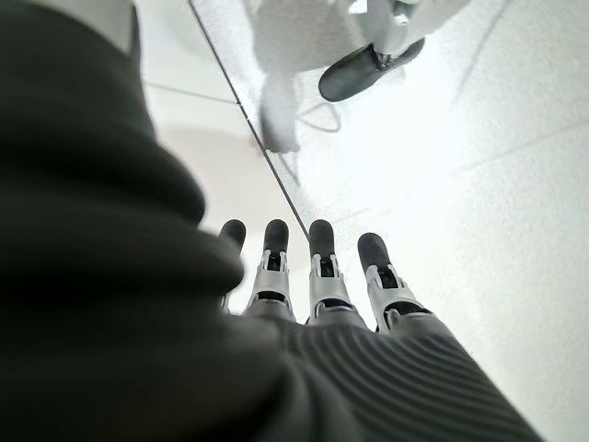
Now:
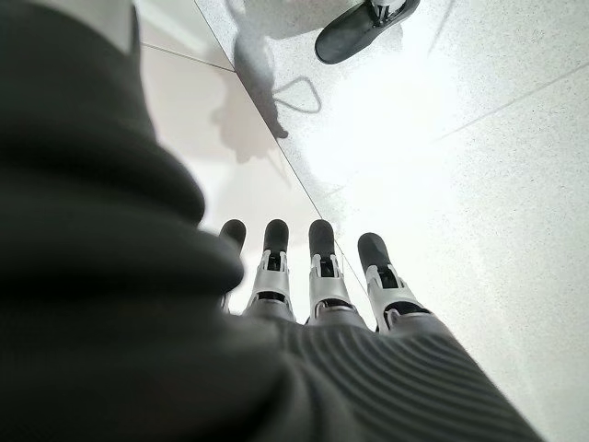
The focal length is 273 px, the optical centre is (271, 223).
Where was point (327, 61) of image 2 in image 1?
[328, 98]
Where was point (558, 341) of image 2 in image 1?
[553, 394]
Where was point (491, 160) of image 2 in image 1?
[490, 206]
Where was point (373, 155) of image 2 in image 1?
[370, 191]
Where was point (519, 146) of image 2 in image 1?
[518, 195]
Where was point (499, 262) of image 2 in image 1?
[495, 309]
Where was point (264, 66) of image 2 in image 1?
[268, 98]
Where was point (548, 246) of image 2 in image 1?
[546, 296]
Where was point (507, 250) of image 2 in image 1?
[504, 298]
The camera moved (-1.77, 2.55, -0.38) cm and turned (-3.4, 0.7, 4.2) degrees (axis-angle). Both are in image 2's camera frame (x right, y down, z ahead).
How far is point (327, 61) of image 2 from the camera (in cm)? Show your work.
In image 1: (328, 98)
Lens distortion: small
Corrected for the turn = (328, 98) rotated by (3.4, -0.7, -4.2) degrees = (316, 74)
Parallax in y = 74 - 61 = 13 px
Pixels from centre = 74 - 223 = -149 px
Depth = (focal length * move down - pixels from centre * move ahead) / parallax = (273 * 2.55 - (-149) * (-0.38)) / 13 = (696.15 - 56.62) / 13 = 639.53 / 13 = 49.2 cm
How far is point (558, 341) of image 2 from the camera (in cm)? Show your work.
In image 1: (553, 394)
Lens distortion: too large to triangulate
Depth by eye: about 59.9 cm
